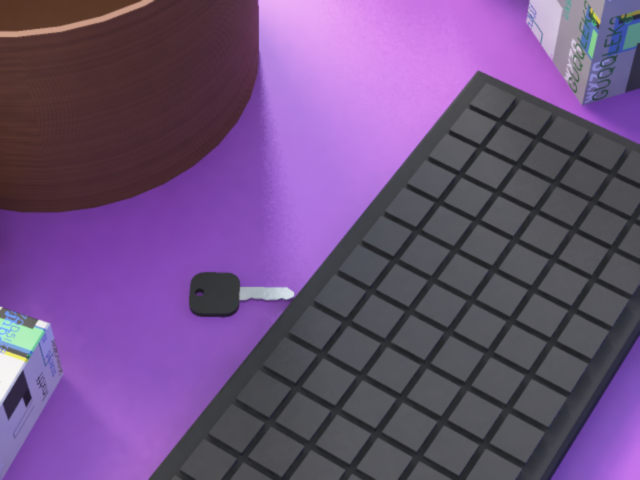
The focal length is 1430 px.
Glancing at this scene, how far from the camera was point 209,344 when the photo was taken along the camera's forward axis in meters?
0.61

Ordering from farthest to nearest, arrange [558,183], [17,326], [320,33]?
[320,33] → [558,183] → [17,326]

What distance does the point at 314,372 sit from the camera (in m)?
0.58

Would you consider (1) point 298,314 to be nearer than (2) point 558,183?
Yes

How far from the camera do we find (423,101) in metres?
0.69

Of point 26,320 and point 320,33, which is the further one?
point 320,33

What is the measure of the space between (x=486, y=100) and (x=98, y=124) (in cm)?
18.4

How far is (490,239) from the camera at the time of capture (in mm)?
623

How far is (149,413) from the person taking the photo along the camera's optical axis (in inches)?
23.23

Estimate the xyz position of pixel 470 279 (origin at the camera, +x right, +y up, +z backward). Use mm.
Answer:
(64, -17, -610)

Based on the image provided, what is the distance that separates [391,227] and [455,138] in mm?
60

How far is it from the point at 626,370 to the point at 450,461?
0.10m

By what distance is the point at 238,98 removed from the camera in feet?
2.21

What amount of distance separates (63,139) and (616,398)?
25.7 centimetres

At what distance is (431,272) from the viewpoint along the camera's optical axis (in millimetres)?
612

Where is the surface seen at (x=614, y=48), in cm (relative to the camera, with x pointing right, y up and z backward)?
(13.7, 8.9, -66.7)

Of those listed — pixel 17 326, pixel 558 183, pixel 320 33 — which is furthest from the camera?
pixel 320 33

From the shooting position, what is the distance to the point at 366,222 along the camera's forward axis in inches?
24.89

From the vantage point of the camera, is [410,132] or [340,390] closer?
[340,390]

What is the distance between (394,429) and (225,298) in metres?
0.10

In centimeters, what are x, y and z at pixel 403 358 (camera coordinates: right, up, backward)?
(3.4, -4.8, -58.6)

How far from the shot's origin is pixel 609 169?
647 millimetres

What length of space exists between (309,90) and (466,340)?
16.8 centimetres
